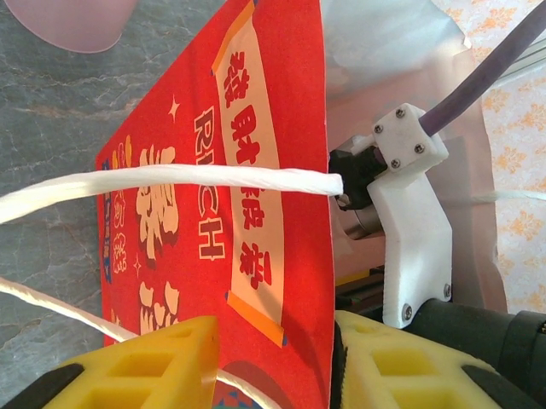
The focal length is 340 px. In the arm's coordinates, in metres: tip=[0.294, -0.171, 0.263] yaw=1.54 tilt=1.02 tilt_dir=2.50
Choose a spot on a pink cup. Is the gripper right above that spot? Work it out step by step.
Pink cup: pixel (80, 25)
Going straight down, the gripper lands at: (273, 329)
Offset right in the image ≈ -0.041 m
Offset up in the image ≈ 0.252 m
Image right, in the arm's axes = (cos(yaw), sin(yaw)) = (cos(1.54), sin(1.54)) = (0.031, 1.000)
Image up, in the arm's axes = (-sin(yaw), cos(yaw)) = (-1.000, 0.031)
Move = offset right × image right + offset up × image up = -0.041 × (0.031, 1.000) + 0.252 × (-1.000, 0.031) = (-0.253, -0.033) m
Goal = tip + move = (0.294, -0.171) + (-0.253, -0.033) = (0.041, -0.204) m
Distance to move = √((-0.253)² + (-0.033)²) = 0.255 m
Lined up (within 0.02 m)? 0.255 ≥ 0.02, so no
